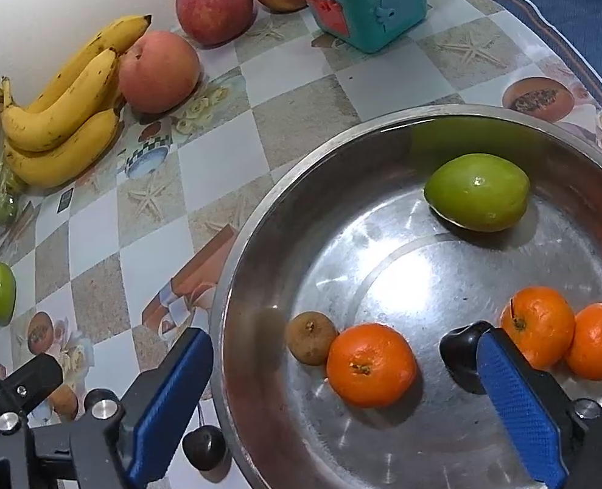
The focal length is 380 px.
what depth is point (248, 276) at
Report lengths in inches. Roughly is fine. The camera is 8 in from point (248, 276).
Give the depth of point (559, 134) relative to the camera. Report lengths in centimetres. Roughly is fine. Its depth is about 15 cm.
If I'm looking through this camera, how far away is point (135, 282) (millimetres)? That's 251 mm.
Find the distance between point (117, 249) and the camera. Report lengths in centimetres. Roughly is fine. 27 cm from the camera.
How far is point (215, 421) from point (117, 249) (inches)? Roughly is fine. approx 6 in
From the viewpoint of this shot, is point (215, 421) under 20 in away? yes
